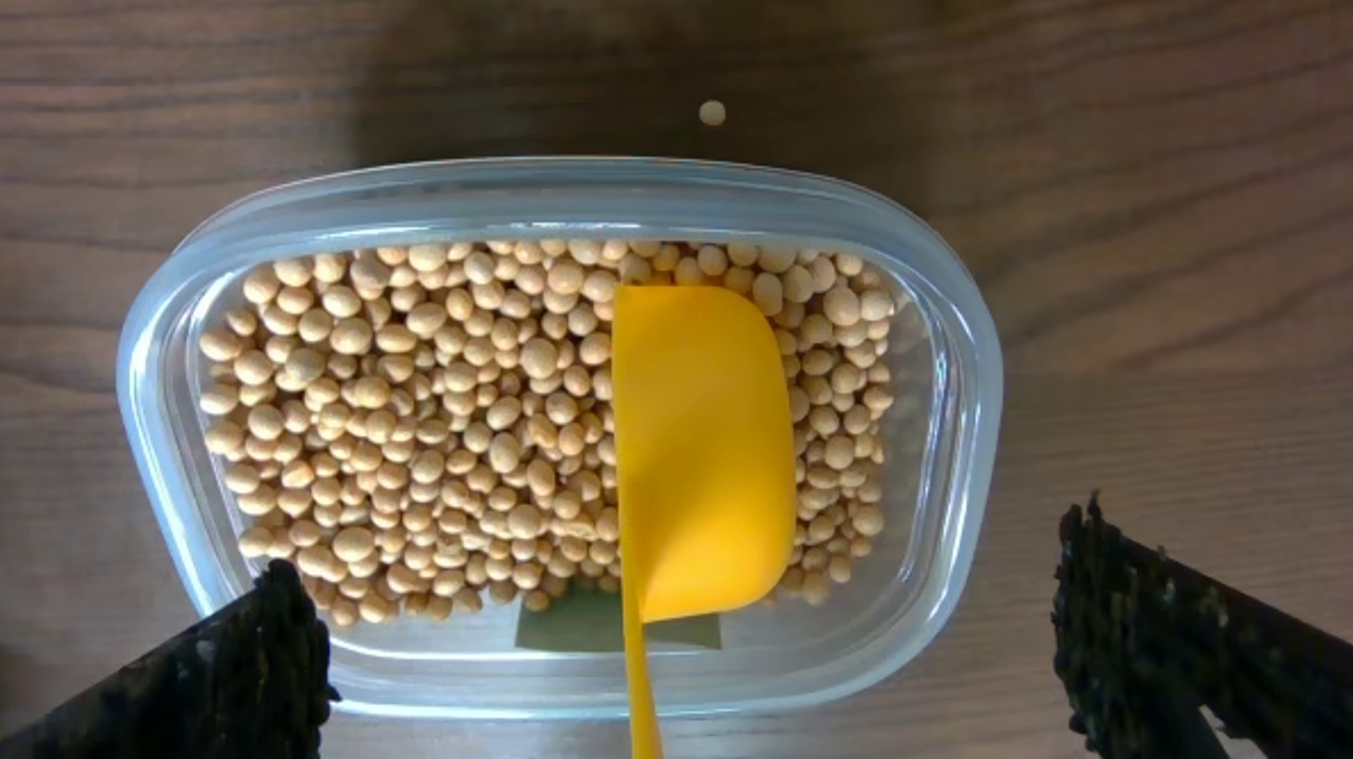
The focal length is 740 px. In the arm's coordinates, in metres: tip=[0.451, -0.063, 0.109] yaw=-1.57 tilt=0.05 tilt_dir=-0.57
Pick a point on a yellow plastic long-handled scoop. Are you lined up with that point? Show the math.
Yellow plastic long-handled scoop: at (701, 398)
Spot straight below the gripper: (656, 462)
Gap right in the picture ≈ 0.008 m
Gap up in the picture ≈ 0.010 m
Picture right, in the arm's axes = (cos(yaw), sin(yaw)) = (cos(-1.57), sin(-1.57)) = (0.001, -1.000)
Picture up, in the arm's axes = (-sin(yaw), cos(yaw)) = (1.000, 0.001)
Move = gap right × picture right + gap up × picture up = 0.008 × (0.001, -1.000) + 0.010 × (1.000, 0.001) = (0.010, -0.008) m
Goal = tip + move = (0.451, -0.063) + (0.010, -0.008) = (0.461, -0.071) m
Distance to move = √(0.010² + (-0.008)²) = 0.013 m
Lined up (within 0.02 m)? 0.013 < 0.02, so yes
